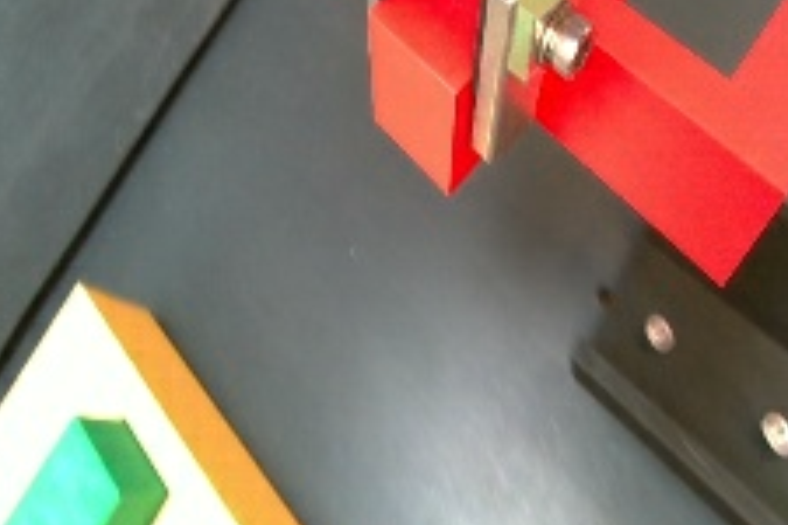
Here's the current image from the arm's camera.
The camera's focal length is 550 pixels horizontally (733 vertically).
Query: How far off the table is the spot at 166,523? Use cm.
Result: 5 cm
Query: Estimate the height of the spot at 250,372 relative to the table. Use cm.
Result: 0 cm
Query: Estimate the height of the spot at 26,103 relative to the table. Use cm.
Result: 5 cm
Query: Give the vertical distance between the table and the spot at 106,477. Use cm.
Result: 8 cm
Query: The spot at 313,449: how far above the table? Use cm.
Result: 0 cm
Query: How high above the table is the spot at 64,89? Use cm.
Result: 4 cm
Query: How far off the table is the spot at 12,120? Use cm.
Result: 5 cm
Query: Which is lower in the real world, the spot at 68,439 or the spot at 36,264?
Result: The spot at 36,264
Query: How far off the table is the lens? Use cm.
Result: 27 cm
